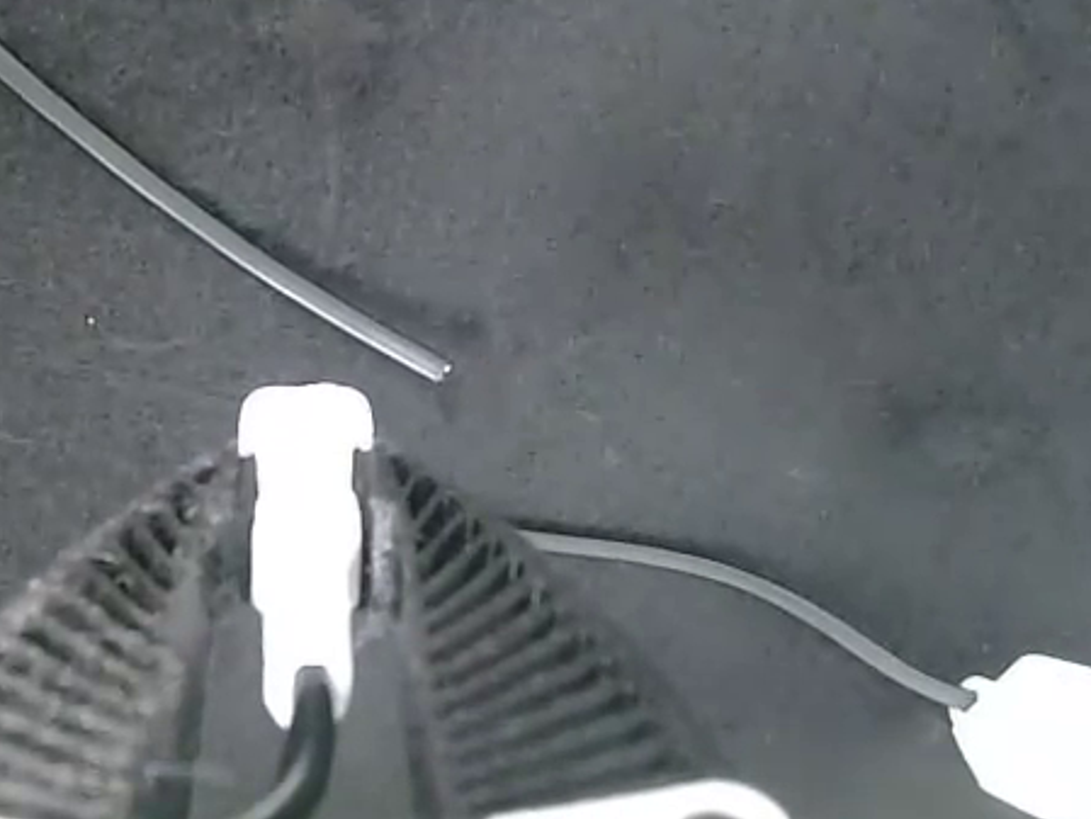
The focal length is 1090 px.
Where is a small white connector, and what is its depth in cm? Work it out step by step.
Location: (304, 433)
Edges: (251, 555), (360, 555)
Apparent size = 360 - 251 = 109 px
Real size ~ 1.2 cm
Distance from the camera = focal length * real size / apparent size = 1090 * 1.2 / 109 = 12.0 cm
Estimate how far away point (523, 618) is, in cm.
10.2
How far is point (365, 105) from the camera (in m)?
0.208
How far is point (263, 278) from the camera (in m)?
0.214
